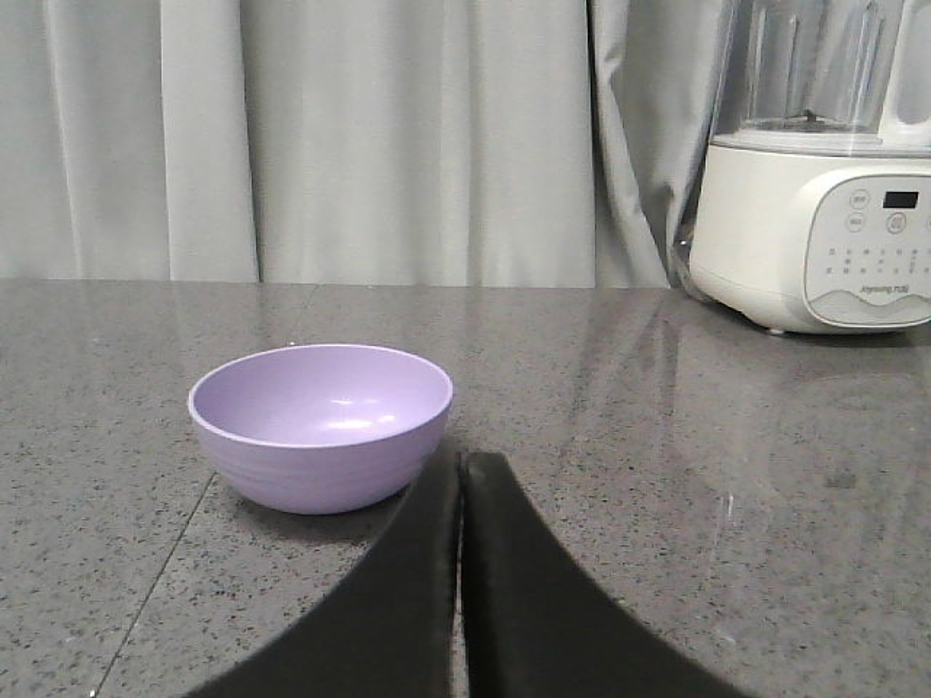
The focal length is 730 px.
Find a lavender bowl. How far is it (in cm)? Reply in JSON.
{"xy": [317, 428], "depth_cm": 42.9}
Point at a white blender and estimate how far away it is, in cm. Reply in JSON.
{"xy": [812, 231], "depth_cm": 61.7}
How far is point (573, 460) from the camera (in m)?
0.440
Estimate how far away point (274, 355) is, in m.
0.428
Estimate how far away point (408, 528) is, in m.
0.091
